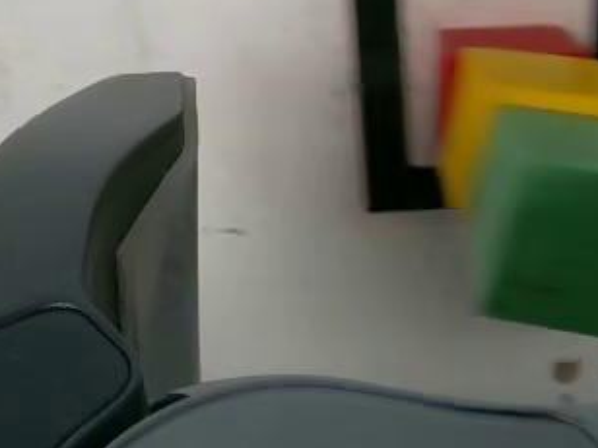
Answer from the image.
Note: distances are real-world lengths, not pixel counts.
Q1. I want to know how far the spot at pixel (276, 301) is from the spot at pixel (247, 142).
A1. 7.3 cm

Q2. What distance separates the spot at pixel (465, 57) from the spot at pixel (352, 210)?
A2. 8.2 cm

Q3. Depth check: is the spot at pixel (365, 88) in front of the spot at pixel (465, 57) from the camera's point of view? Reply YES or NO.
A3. NO

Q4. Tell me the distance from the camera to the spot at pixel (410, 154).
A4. 29.1 cm

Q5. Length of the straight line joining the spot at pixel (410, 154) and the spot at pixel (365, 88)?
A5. 3.1 cm

